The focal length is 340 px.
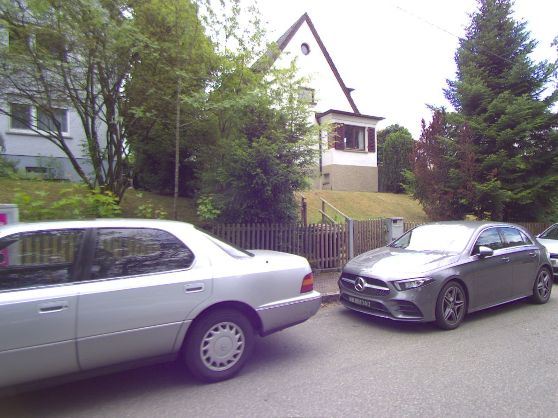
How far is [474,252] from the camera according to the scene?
4937 mm

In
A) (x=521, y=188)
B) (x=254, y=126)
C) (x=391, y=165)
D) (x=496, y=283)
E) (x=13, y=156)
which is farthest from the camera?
(x=391, y=165)

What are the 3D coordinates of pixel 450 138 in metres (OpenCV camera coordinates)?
(6.99, -2.76, 13.65)

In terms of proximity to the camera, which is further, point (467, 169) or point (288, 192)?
point (467, 169)

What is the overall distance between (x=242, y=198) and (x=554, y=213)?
14247mm

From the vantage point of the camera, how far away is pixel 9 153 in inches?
540

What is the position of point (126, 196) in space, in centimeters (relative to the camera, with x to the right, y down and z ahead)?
(-501, -40, 1160)

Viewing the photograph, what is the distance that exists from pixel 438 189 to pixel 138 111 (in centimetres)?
978

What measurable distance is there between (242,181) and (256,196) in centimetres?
41

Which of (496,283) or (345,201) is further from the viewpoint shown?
(345,201)

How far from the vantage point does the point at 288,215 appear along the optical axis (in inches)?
317

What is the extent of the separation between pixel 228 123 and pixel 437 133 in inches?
328

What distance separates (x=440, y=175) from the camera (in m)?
12.7

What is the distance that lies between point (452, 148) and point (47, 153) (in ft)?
50.5

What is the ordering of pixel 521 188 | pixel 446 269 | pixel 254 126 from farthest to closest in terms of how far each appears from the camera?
pixel 521 188
pixel 254 126
pixel 446 269

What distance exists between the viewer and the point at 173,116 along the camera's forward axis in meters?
7.14

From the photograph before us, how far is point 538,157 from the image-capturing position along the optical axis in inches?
463

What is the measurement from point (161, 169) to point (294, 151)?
6811 millimetres

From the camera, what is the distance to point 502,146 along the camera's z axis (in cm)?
1161

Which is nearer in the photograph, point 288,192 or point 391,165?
point 288,192

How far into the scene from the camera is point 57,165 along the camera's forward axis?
1368 centimetres

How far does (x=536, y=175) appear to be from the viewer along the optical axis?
11724 millimetres

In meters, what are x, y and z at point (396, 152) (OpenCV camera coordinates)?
(6.44, -2.99, 18.49)
